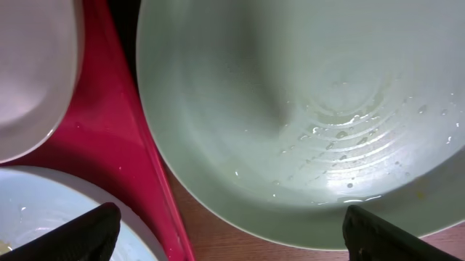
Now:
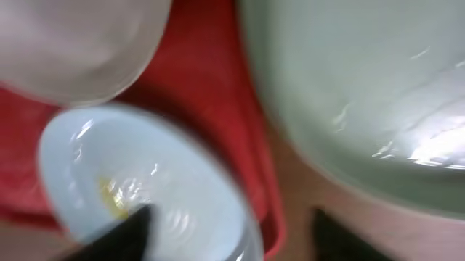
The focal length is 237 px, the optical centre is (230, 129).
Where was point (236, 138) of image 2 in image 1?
[150, 192]
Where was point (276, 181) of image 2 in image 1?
[190, 228]
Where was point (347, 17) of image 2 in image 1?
[230, 97]
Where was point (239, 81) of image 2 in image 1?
[148, 143]
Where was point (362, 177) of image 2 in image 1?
[260, 219]
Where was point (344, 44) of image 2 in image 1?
[230, 116]
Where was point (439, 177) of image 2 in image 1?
[313, 214]
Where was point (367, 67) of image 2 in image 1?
[250, 133]
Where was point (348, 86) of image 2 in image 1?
[238, 147]
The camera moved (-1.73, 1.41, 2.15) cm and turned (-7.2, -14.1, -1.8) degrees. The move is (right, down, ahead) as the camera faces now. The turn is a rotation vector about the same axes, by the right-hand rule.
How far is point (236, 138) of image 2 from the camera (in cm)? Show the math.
Match in image 1: (150, 192)
Lens distortion: small
Without the rotation = (150, 192) rotated by (7.2, 14.1, 1.8) degrees = (211, 157)
Disparity in x = 211 - 236 = -25 px
Pixels from centre = 211 - 230 = -19 px
Depth = (focal length * move right - pixels from centre * move ahead) / disparity = (237 * (-1.73) - (-19) * 2.15) / (-25) = (-410.01 - (-40.85)) / (-25) = -369.16 / (-25) = 14.8 cm
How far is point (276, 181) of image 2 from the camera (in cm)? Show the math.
Match in image 1: (190, 228)
Lens distortion: small
Without the rotation = (190, 228) rotated by (7.2, 14.1, 1.8) degrees = (247, 193)
Disparity in x = 247 - 276 = -29 px
Pixels from centre = 247 - 230 = 17 px
Depth = (focal length * move right - pixels from centre * move ahead) / disparity = (237 * (-1.73) - 17 * 2.15) / (-29) = (-410.01 - 36.55) / (-29) = -446.56 / (-29) = 15.4 cm
